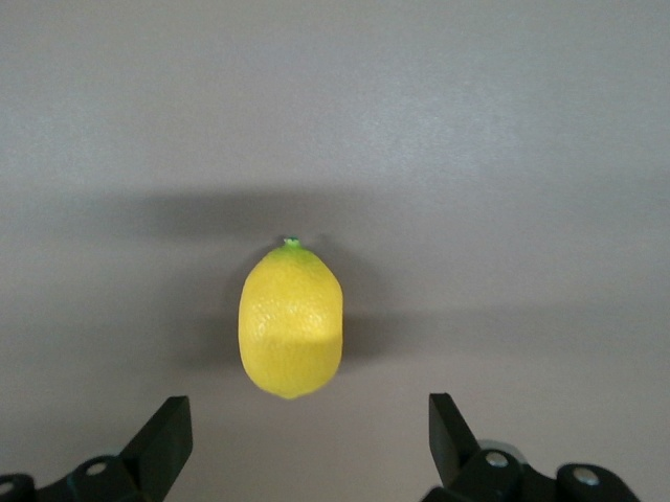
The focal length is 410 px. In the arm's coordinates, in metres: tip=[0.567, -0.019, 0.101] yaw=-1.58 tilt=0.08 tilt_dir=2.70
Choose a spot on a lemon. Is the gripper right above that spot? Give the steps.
Lemon: at (289, 335)
Where the gripper would land: (319, 346)
Offset right in the image ≈ -0.015 m
Offset up in the image ≈ 0.008 m
Image right, in the arm's axes = (cos(yaw), sin(yaw)) = (cos(-1.58), sin(-1.58)) = (-0.009, -1.000)
Image up, in the arm's axes = (-sin(yaw), cos(yaw)) = (1.000, -0.009)
Move = offset right · image right + offset up · image up = -0.015 · (-0.009, -1.000) + 0.008 · (1.000, -0.009) = (0.008, 0.015) m
New position = tip + move = (0.567, -0.019) + (0.008, 0.015) = (0.575, -0.004) m
Distance to move = √(0.008² + 0.015²) = 0.017 m
Lined up (within 0.02 m)? 0.017 < 0.02, so yes
